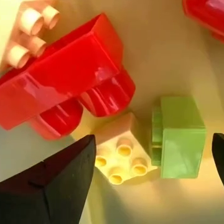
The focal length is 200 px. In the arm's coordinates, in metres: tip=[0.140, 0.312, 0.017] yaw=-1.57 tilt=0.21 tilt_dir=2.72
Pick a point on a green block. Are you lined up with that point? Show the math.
Green block: at (178, 137)
Spot straight below the gripper: (159, 145)
Gap right in the image ≈ 0.007 m
Gap up in the image ≈ 0.014 m
Image right, in the arm's axes = (cos(yaw), sin(yaw)) = (cos(-1.57), sin(-1.57)) = (0.001, -1.000)
Image up, in the arm's axes = (-sin(yaw), cos(yaw)) = (1.000, 0.001)
Move = gap right × image right + gap up × image up = 0.007 × (0.001, -1.000) + 0.014 × (1.000, 0.001) = (0.014, -0.007) m
Target = tip + move = (0.140, 0.312) + (0.014, -0.007) = (0.154, 0.305) m
Distance to move = √(0.014² + (-0.007)²) = 0.016 m
Lined up (within 0.02 m)? 0.016 < 0.02, so yes
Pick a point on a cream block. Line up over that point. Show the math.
Cream block: at (121, 149)
Spot straight below the gripper: (159, 145)
Gap right in the image ≈ -0.021 m
Gap up in the image ≈ -0.005 m
Image right, in the arm's axes = (cos(yaw), sin(yaw)) = (cos(-1.57), sin(-1.57)) = (0.001, -1.000)
Image up, in the arm's axes = (-sin(yaw), cos(yaw)) = (1.000, 0.001)
Move = gap right × image right + gap up × image up = -0.021 × (0.001, -1.000) + (-0.005) × (1.000, 0.001) = (-0.005, 0.021) m
Target = tip + move = (0.140, 0.312) + (-0.005, 0.021) = (0.135, 0.333) m
Distance to move = √((-0.005)² + 0.021²) = 0.022 m
Lined up before moving (within 0.02 m)? 0.022 ≥ 0.02, so no
